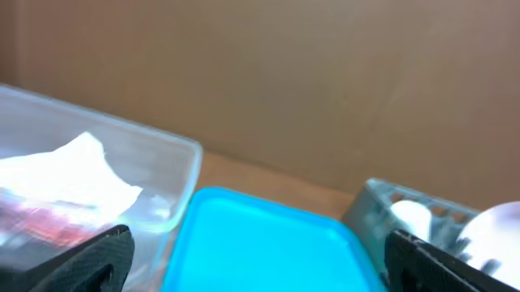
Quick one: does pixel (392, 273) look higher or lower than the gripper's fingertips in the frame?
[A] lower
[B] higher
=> A
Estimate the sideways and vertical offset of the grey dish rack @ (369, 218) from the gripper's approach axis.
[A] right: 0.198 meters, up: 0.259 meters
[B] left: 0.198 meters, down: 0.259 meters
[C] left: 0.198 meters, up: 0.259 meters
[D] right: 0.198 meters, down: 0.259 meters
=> D
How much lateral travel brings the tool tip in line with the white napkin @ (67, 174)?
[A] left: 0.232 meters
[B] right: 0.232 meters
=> A
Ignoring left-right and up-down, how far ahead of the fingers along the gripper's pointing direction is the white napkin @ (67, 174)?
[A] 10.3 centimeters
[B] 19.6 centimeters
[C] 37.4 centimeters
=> B
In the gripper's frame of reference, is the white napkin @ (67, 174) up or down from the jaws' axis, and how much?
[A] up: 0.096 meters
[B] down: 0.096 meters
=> B
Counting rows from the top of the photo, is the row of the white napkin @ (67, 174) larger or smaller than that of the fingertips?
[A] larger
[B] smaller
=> B
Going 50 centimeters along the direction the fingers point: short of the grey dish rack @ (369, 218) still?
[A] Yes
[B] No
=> B
